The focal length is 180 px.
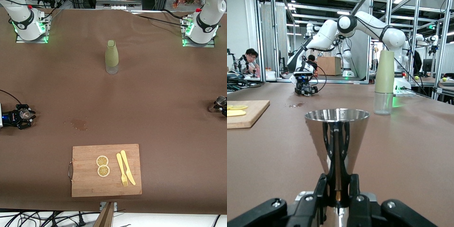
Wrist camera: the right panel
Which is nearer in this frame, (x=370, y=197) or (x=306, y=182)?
(x=370, y=197)

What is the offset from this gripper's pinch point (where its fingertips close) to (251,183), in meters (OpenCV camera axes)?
(-0.131, 0.040, 0.113)

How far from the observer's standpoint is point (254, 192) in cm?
25.8

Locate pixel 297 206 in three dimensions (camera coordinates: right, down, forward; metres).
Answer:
(-0.026, 0.056, 0.111)

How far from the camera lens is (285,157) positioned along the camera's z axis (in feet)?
1.162

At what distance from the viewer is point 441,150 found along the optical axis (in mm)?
392

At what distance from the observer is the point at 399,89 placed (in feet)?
3.806

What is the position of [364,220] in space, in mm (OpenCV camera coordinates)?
(12, 53, 89)

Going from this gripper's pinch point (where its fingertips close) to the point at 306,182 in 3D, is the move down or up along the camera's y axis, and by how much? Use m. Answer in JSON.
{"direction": "down", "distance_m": 0.041}

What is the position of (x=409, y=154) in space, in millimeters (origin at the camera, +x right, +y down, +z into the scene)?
(144, 85, 373)

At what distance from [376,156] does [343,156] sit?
10.19 inches

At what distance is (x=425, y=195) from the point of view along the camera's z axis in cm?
24.9

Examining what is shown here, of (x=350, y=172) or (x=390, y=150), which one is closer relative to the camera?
(x=350, y=172)

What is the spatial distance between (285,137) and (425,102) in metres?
0.781

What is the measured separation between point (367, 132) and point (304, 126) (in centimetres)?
18.0

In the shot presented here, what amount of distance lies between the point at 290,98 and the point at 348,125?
92.9cm

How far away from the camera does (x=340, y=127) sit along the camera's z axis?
111mm

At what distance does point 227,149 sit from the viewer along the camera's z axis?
386mm

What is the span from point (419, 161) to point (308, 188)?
21.5cm

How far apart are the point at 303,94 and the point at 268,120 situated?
530 mm

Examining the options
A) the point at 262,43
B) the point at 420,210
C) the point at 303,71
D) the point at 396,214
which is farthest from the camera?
the point at 262,43

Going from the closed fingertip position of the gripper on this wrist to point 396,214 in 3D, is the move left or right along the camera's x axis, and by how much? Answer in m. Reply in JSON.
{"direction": "right", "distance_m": 0.031}

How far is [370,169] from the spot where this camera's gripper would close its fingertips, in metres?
0.165

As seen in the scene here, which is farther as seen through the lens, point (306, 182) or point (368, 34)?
point (368, 34)

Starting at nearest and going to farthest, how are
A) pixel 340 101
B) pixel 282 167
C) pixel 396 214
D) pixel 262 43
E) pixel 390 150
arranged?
pixel 396 214
pixel 282 167
pixel 390 150
pixel 340 101
pixel 262 43

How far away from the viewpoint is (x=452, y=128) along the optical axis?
537mm

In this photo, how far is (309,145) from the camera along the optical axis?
0.411m
